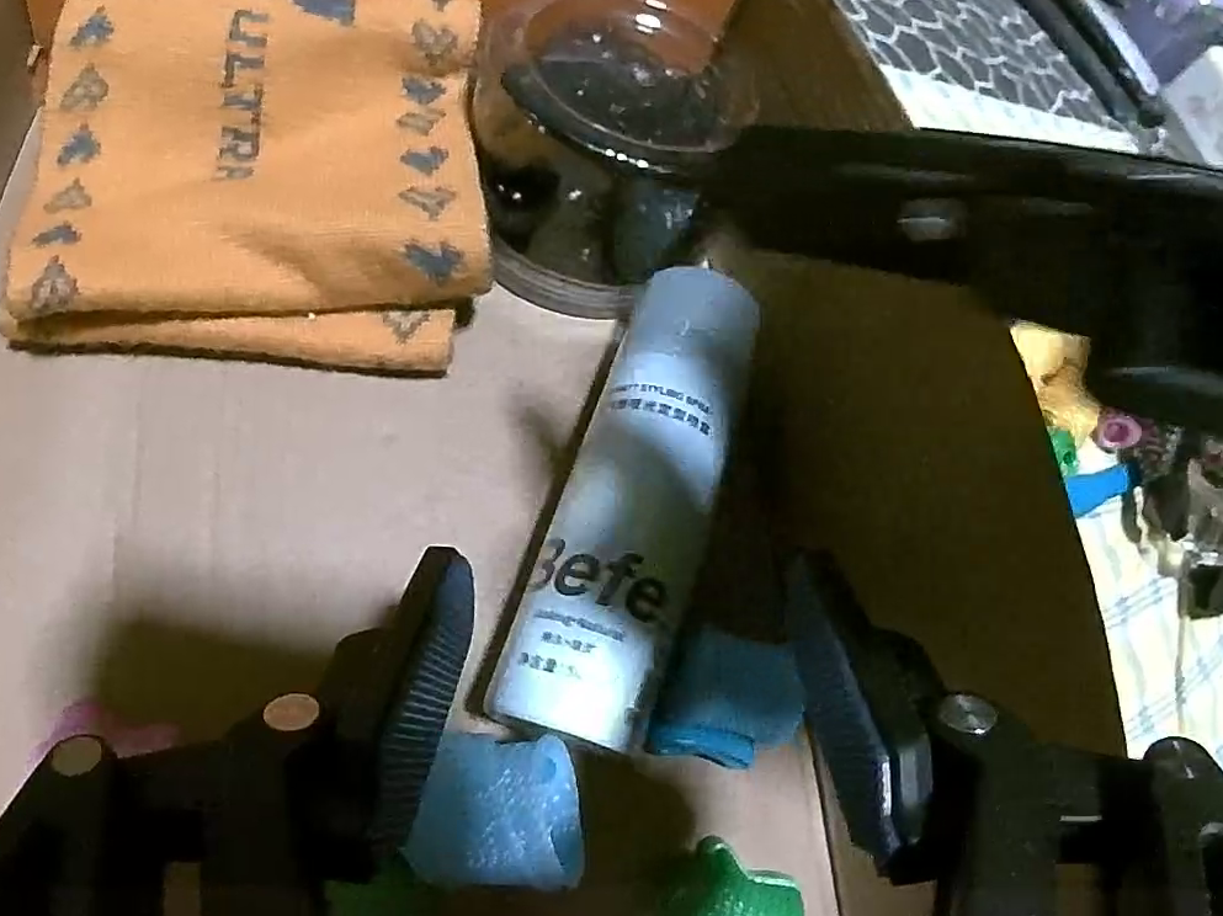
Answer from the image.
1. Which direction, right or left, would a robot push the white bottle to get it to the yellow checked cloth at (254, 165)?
left
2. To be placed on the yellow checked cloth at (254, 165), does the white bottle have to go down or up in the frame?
up
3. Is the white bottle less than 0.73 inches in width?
no
